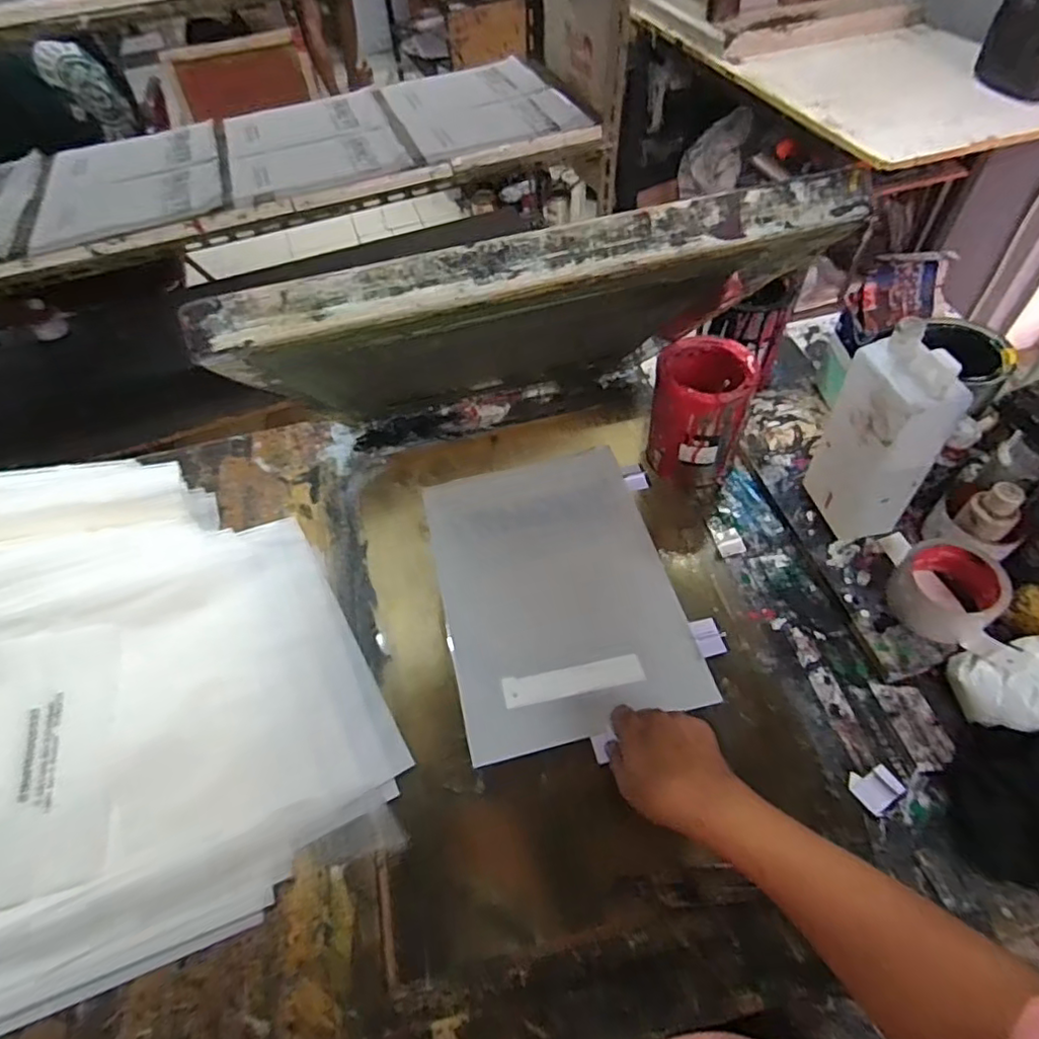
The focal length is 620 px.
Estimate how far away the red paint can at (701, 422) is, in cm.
73.6
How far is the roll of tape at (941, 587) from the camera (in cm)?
61.6
